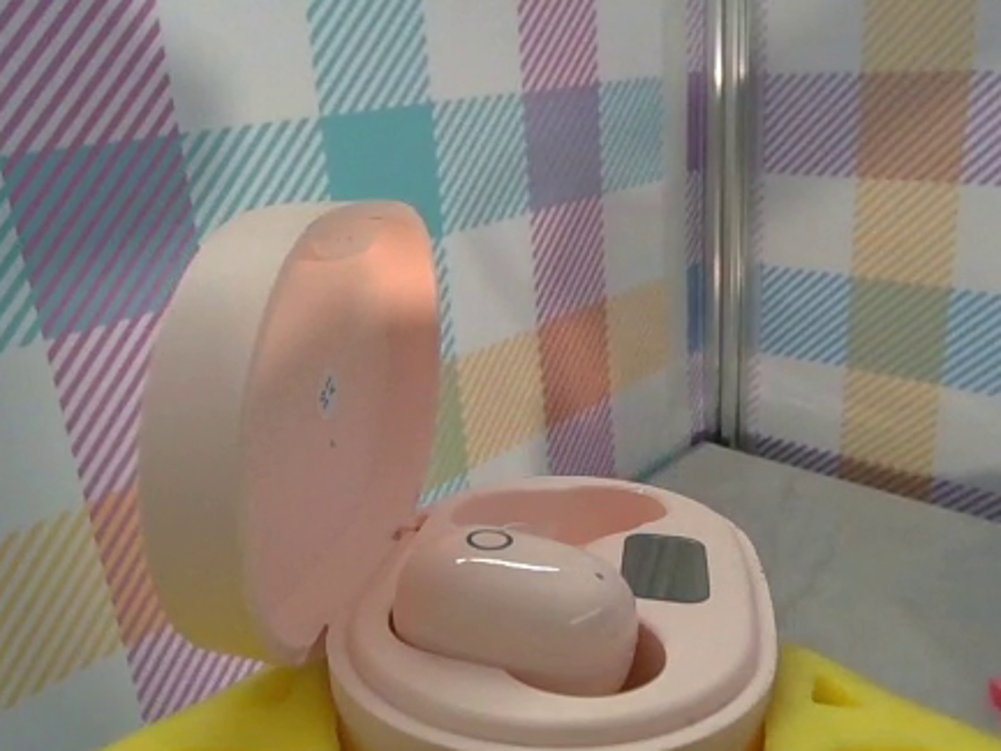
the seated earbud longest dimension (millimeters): 21
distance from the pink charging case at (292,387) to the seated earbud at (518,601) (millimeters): 28
